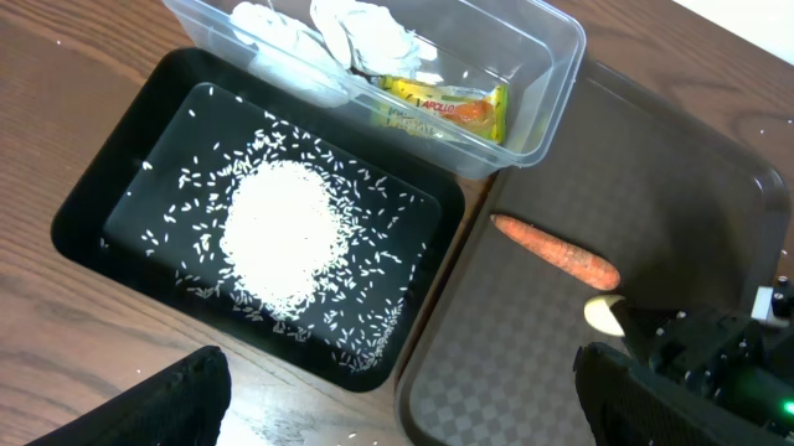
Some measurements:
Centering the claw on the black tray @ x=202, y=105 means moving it 17 cm left and 1 cm up.
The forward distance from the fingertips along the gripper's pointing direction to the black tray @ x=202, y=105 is 29 cm.
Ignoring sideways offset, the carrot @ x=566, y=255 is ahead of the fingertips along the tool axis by 25 cm.
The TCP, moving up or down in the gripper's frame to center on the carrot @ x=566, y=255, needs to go 12 cm down.
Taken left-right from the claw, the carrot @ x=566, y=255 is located 16 cm right.
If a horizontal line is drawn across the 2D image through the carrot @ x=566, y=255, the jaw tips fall below it.
